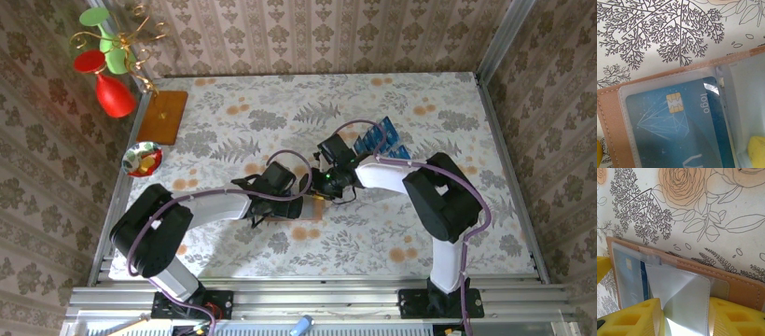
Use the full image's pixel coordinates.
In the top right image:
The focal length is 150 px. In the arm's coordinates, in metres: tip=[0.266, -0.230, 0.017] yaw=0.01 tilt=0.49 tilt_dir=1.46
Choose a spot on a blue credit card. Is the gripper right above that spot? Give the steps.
Blue credit card: pixel (674, 137)
Where the gripper would land: (674, 145)
Error right in the image ≈ -0.001 m
Error up in the image ≈ 0.008 m
Image right, in the arm's axes = (cos(yaw), sin(yaw)) = (cos(0.01), sin(0.01)) = (1.000, 0.010)
Image up, in the arm's axes = (-sin(yaw), cos(yaw)) = (-0.010, 1.000)
Move = error right · image right + error up · image up = -0.001 · (1.000, 0.010) + 0.008 · (-0.010, 1.000) = (-0.001, 0.008) m
Goal = tip + move = (0.266, -0.230) + (-0.001, 0.008) = (0.265, -0.222) m
Length of the move = √((-0.001)² + 0.008²) = 0.008 m
Lined up (within 0.02 m)? 0.008 < 0.02, so yes
